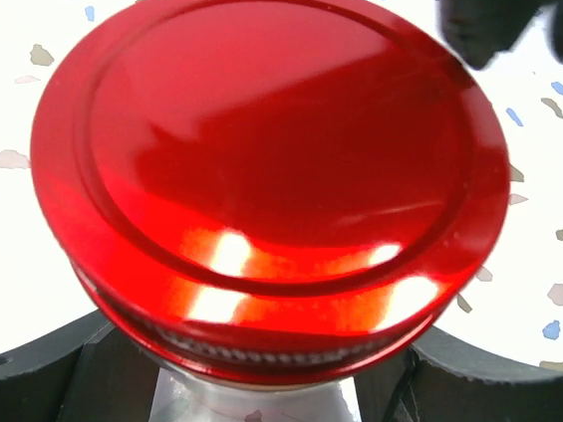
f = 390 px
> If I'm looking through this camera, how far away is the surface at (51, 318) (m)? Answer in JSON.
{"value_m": 0.15}
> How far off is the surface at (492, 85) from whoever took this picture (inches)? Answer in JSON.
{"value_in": 10}
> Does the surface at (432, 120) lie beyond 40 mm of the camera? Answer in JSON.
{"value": true}
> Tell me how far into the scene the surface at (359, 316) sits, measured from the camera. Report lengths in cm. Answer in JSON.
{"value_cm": 4}
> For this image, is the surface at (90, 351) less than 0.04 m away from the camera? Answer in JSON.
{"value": false}
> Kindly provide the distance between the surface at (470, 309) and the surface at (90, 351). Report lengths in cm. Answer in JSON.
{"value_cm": 16}
